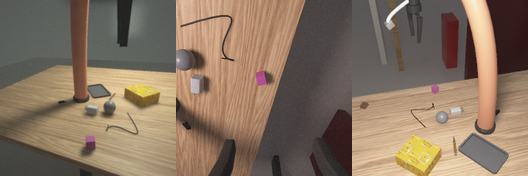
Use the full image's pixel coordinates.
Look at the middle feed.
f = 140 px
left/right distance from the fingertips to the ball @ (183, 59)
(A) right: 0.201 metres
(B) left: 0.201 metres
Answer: B
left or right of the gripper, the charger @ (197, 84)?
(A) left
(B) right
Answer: A
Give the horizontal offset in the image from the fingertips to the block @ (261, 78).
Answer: left: 0.007 metres
